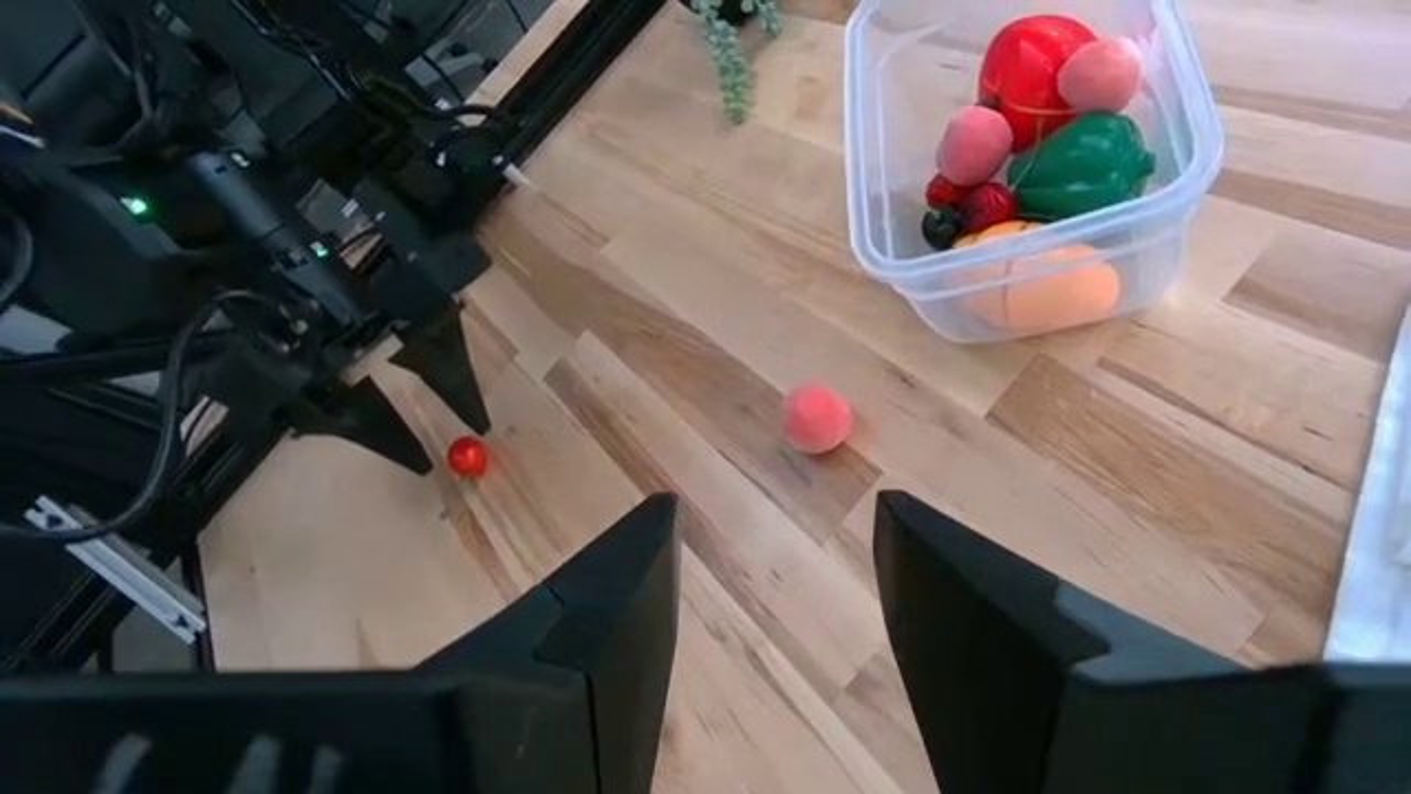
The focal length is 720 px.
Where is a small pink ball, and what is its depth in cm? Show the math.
Location: (816, 409)
Edges: (817, 384), (817, 453)
Size in the image = 453 - 384 = 69 px
True size ≈ 3.1 cm
Distance from the camera = focal length · true size / size in the image = 720 · 3.1 / 69 = 32.3 cm
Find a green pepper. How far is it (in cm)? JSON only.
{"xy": [1085, 168], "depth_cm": 28.7}
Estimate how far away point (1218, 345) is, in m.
0.28
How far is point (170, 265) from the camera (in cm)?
32.0
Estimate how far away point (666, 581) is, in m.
0.09
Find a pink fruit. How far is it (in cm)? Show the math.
Location: (977, 140)
Edges: (945, 132), (1002, 161)
Size in the image = √((1002 - 945)² + (161 - 132)²) = 64 px
True size ≈ 2.9 cm
Distance from the camera = focal length · true size / size in the image = 720 · 2.9 / 64 = 32.6 cm
